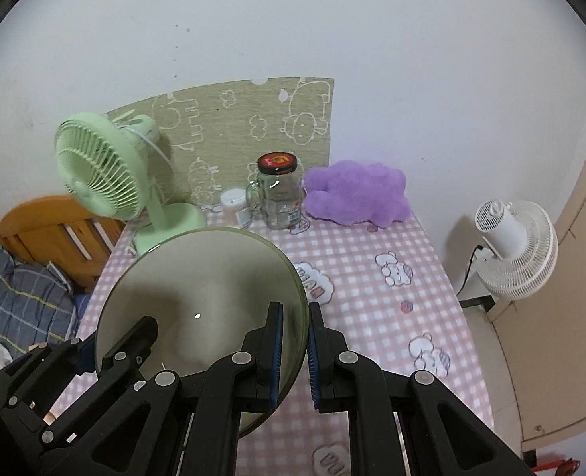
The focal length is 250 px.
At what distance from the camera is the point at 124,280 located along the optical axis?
0.128 metres

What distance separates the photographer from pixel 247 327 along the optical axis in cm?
15.2

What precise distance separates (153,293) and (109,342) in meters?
0.047

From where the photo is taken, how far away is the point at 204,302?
157mm

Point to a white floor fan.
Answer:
(513,249)

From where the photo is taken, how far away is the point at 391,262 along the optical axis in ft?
1.384

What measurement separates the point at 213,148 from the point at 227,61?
18.5 cm

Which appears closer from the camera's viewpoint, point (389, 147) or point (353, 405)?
point (353, 405)

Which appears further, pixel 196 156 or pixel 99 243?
pixel 99 243

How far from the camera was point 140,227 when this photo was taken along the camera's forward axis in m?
0.481

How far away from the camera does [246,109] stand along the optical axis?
419mm

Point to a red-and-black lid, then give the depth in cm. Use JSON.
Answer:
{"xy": [277, 163], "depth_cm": 40.4}

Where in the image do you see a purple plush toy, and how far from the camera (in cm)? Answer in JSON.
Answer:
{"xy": [358, 198], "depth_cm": 45.6}

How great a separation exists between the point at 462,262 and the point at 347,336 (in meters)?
0.715

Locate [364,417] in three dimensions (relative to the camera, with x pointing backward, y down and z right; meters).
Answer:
(-0.051, 0.047, 0.019)

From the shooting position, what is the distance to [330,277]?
1.321 feet

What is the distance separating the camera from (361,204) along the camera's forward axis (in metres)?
0.458

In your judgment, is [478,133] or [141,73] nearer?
[141,73]

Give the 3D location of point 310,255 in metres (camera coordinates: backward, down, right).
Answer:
(-0.437, 0.031, 0.032)

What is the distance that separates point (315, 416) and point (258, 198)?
36.7 centimetres
